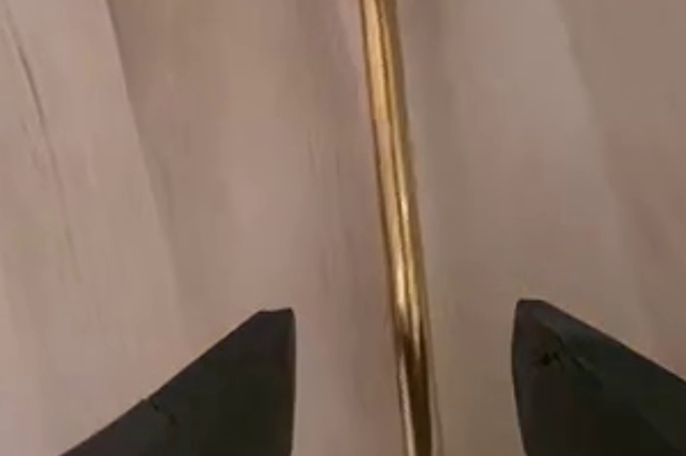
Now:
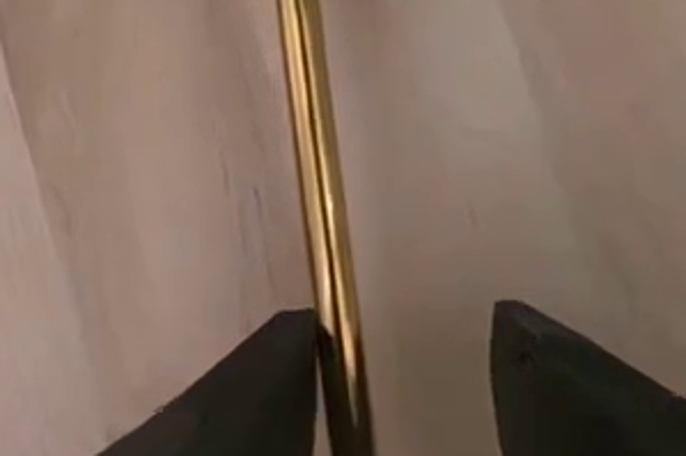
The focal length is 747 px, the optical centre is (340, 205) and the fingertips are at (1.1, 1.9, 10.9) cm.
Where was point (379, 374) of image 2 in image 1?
[439, 336]
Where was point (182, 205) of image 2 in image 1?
[271, 175]
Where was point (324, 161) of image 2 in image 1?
[399, 160]
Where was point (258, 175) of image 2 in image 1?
[339, 151]
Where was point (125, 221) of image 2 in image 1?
[219, 188]
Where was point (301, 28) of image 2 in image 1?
[381, 30]
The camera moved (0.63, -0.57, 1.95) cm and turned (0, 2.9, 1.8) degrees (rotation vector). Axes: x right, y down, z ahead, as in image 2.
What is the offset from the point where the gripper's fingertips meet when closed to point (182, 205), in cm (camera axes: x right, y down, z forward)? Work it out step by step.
Match in image 1: (271, 175)
Lens distortion: small
Corrected for the turn = (271, 175) rotated by (0, -2.9, -1.8) degrees = (232, 178)
Disparity in x = 232 - 182 = 50 px
Pixels from centre = 232 - 340 = -108 px
Depth = (focal length × move right - pixels from centre × move ahead) / disparity = (747 × 0.63 - (-108) × 1.95) / 50 = (470.61 - (-210.6)) / 50 = 681.21 / 50 = 13.6 cm
Right of the camera = (x - centre x) × depth / focal length = (182 - 340) × 13.6 / 747 = -2.9 cm
Down from the camera = (y - centre y) × depth / focal length = (205 - 205) × 13.6 / 747 = 0.0 cm
Offset = (right, down, depth) - fingertips = (-2.9, 0.0, 13.6) - (1.1, 1.9, 10.9) = (-4.0, -1.9, 2.7) cm
Between the fingers? no
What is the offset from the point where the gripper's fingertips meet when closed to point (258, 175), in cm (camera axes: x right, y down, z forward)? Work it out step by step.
Match in image 1: (339, 151)
Lens distortion: small
Corrected for the turn = (339, 151) rotated by (0, -2.9, -1.8) degrees = (299, 152)
Disparity in x = 299 - 258 = 41 px
Pixels from centre = 299 - 340 = -41 px
Depth = (focal length × move right - pixels from centre × move ahead) / disparity = (747 × 0.63 - (-41) × 1.95) / 41 = (470.61 - (-79.95)) / 41 = 550.56 / 41 = 13.4 cm
Right of the camera = (x - centre x) × depth / focal length = (258 - 340) × 13.4 / 747 = -1.5 cm
Down from the camera = (y - centre y) × depth / focal length = (175 - 205) × 13.4 / 747 = -0.5 cm
Offset = (right, down, depth) - fingertips = (-1.5, -0.5, 13.4) - (1.1, 1.9, 10.9) = (-2.6, -2.4, 2.5) cm
Between the fingers? no
